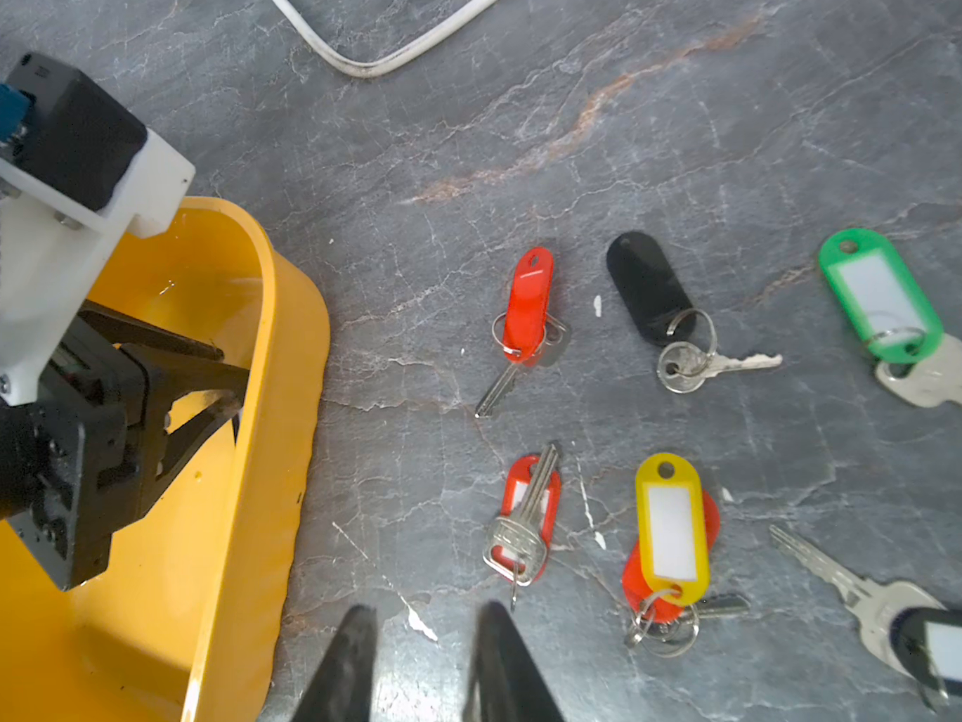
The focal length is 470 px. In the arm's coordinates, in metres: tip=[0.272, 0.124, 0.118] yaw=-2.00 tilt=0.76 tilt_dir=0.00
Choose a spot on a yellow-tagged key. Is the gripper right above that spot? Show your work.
Yellow-tagged key: pixel (671, 515)
Where the gripper would land: (526, 533)
Gap right in the image ≈ 0.054 m
Gap up in the image ≈ 0.009 m
Image right, in the arm's axes = (cos(yaw), sin(yaw)) = (cos(-2.00), sin(-2.00)) = (-0.416, -0.909)
Image up, in the arm's axes = (-sin(yaw), cos(yaw)) = (0.909, -0.416)
Move = gap right × image right + gap up × image up = 0.054 × (-0.416, -0.909) + 0.009 × (0.909, -0.416) = (-0.014, -0.053) m
Target = tip + move = (0.272, 0.124) + (-0.014, -0.053) = (0.258, 0.071) m
Distance to move = √((-0.014)² + (-0.053)²) = 0.055 m
Lined up (within 0.02 m)? 0.055 ≥ 0.02, so no
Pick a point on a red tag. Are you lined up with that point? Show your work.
Red tag: pixel (633, 580)
Where the gripper would land: (526, 533)
Gap right in the image ≈ 0.039 m
Gap up in the image ≈ -0.014 m
Image right, in the arm's axes = (cos(yaw), sin(yaw)) = (cos(-2.00), sin(-2.00)) = (-0.416, -0.909)
Image up, in the arm's axes = (-sin(yaw), cos(yaw)) = (0.909, -0.416)
Move = gap right × image right + gap up × image up = 0.039 × (-0.416, -0.909) + (-0.014) × (0.909, -0.416) = (-0.029, -0.030) m
Target = tip + move = (0.272, 0.124) + (-0.029, -0.030) = (0.243, 0.094) m
Distance to move = √((-0.029)² + (-0.030)²) = 0.042 m
Lined up (within 0.02 m)? 0.042 ≥ 0.02, so no
